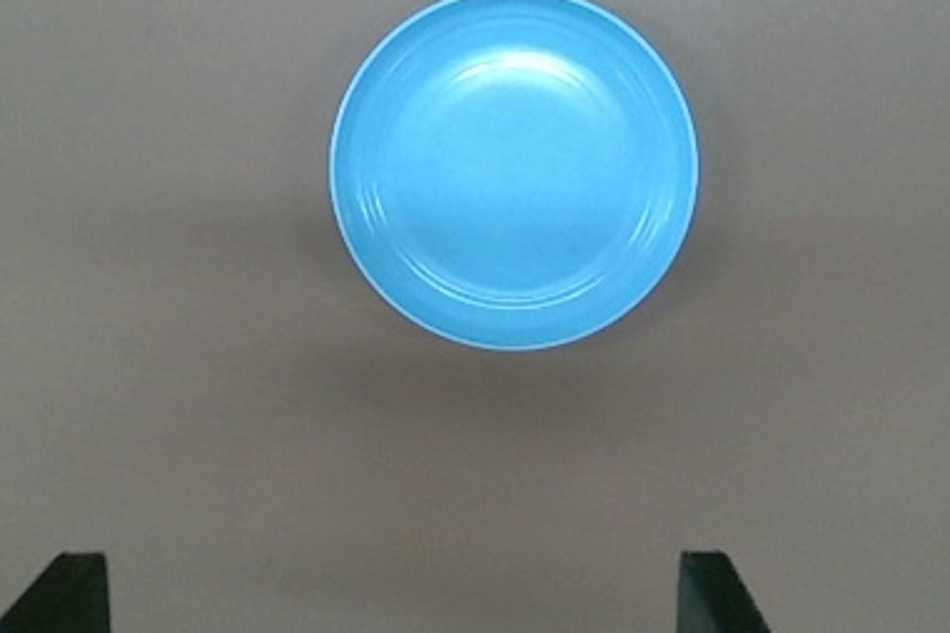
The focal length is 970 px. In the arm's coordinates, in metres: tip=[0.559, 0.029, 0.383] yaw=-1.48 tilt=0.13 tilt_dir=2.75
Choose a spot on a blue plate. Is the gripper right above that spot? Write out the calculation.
Blue plate: at (512, 135)
Spot straight below the gripper: (480, 178)
Gap right in the image ≈ 0.018 m
Gap up in the image ≈ 0.022 m
Image right, in the arm's axes = (cos(yaw), sin(yaw)) = (cos(-1.48), sin(-1.48)) = (0.091, -0.996)
Image up, in the arm's axes = (-sin(yaw), cos(yaw)) = (0.996, 0.091)
Move = gap right × image right + gap up × image up = 0.018 × (0.091, -0.996) + 0.022 × (0.996, 0.091) = (0.024, -0.016) m
Target = tip + move = (0.559, 0.029) + (0.024, -0.016) = (0.583, 0.013) m
Length of the move = √(0.024² + (-0.016)²) = 0.029 m
Lined up (within 0.02 m)? 0.029 ≥ 0.02, so no
